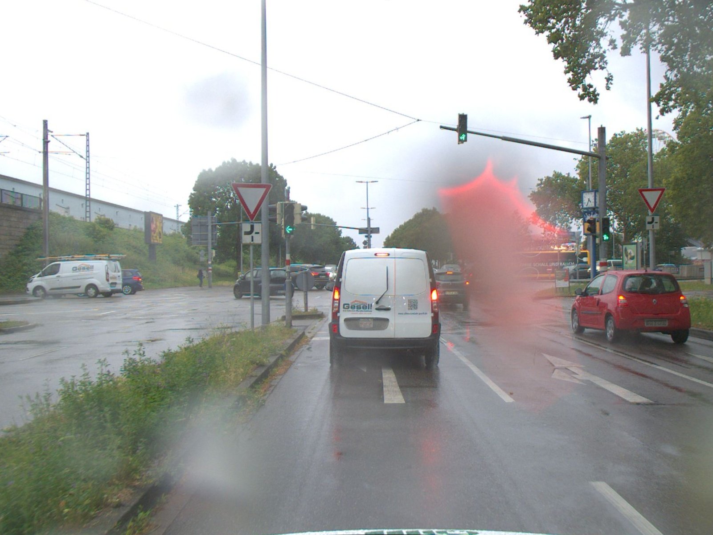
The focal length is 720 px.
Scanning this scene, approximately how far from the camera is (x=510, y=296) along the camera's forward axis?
118ft

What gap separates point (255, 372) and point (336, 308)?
1861mm

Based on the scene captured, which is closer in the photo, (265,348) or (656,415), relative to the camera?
(656,415)

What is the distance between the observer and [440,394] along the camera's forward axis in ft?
34.5

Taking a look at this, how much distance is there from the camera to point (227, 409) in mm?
6112

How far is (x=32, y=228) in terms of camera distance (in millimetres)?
58504

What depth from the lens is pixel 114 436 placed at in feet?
16.0

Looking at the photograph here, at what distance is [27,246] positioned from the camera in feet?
184

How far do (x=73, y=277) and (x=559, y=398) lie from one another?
117ft

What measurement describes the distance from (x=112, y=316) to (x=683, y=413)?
21.2m

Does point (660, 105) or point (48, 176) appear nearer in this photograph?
point (660, 105)

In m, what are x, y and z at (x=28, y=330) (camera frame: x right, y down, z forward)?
(-9.31, 1.69, 20.81)

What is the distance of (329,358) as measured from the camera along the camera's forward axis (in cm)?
1054

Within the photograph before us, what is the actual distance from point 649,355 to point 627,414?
546cm

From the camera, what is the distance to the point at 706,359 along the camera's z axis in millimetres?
11799

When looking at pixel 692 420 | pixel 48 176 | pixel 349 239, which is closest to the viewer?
pixel 692 420

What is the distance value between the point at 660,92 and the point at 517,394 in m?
13.4

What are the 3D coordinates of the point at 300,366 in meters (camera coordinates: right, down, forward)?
(-0.82, 1.38, 10.59)

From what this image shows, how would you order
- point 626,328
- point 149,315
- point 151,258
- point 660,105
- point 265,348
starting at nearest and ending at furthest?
point 265,348 < point 626,328 < point 660,105 < point 149,315 < point 151,258

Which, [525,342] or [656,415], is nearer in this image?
[656,415]

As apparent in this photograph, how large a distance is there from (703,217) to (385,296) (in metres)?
41.9

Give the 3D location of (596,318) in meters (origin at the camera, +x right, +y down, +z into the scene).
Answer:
(5.37, 1.10, 15.89)

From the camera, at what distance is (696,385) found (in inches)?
369
